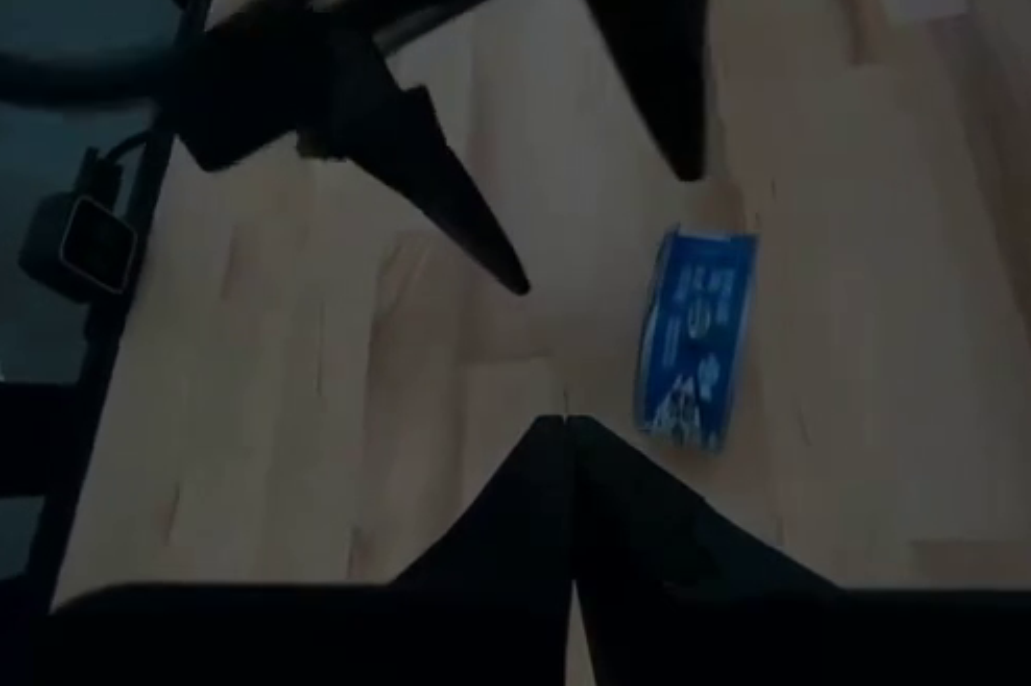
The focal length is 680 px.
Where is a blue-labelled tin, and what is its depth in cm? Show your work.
Location: (696, 338)
Edge pixels: (644, 327), (740, 344)
Apparent size = sqrt((740 - 644)**2 + (344 - 327)**2) = 97 px
Physical size ~ 3.3 cm
Depth = focal length * physical size / apparent size = 680 * 3.3 / 97 = 23.1 cm
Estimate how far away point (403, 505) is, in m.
0.309
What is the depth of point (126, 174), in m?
0.421
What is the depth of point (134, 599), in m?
0.034
